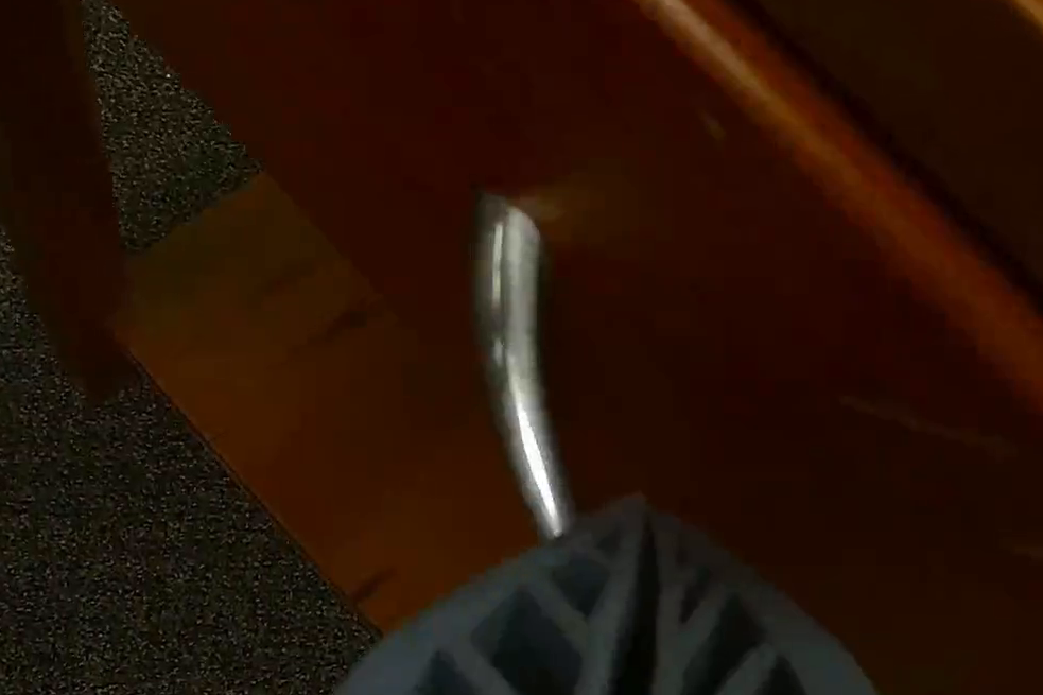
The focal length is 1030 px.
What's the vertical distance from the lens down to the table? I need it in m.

0.043 metres.

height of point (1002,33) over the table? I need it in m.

0.000 metres.

